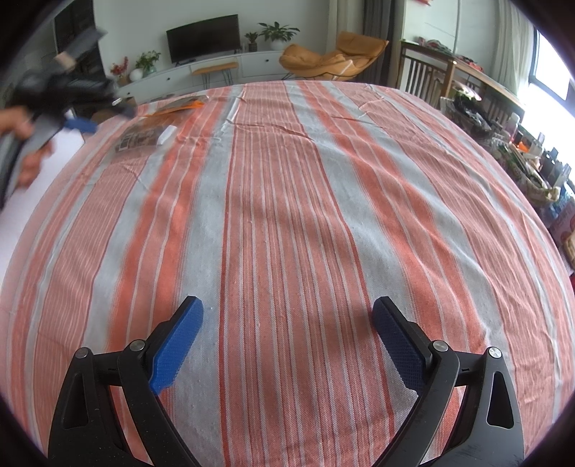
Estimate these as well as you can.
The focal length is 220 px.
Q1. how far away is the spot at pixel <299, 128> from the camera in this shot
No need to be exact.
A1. Seen from the camera, the spot at pixel <299, 128> lies at a depth of 235 mm.

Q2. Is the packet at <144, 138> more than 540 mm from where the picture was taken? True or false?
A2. False.

